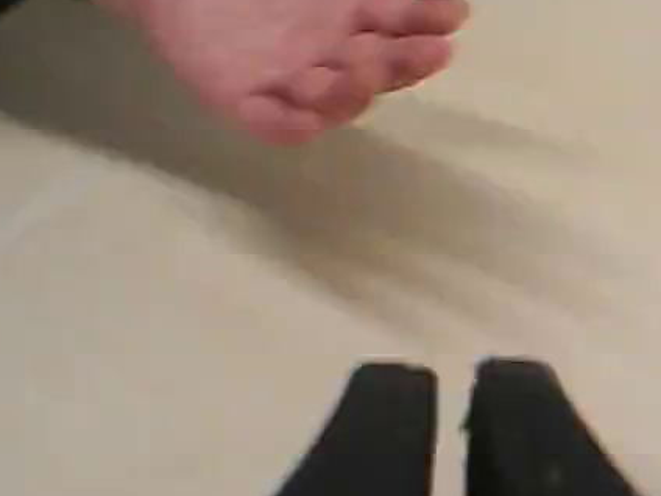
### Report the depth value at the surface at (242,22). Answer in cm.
The surface at (242,22) has a depth from the camera of 52.7 centimeters.

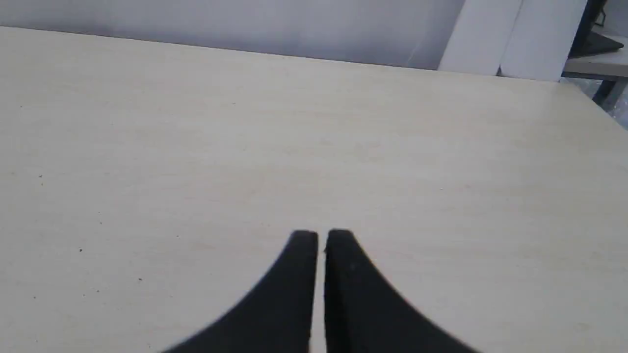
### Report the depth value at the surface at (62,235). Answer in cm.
The surface at (62,235) has a depth from the camera of 33.5 centimeters.

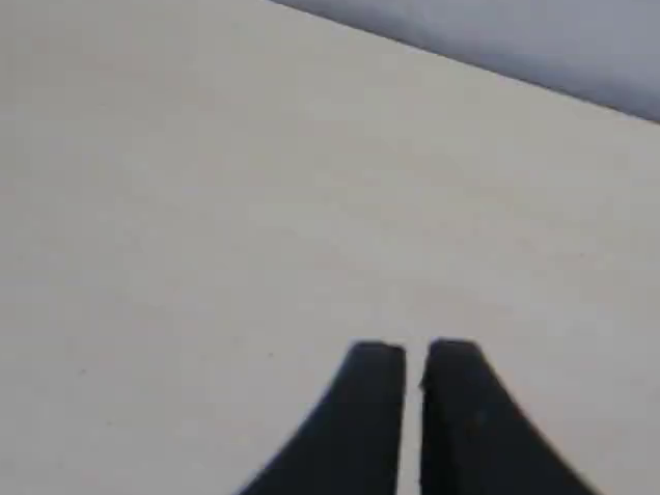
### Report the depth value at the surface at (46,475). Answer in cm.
The surface at (46,475) has a depth from the camera of 48.9 centimeters.

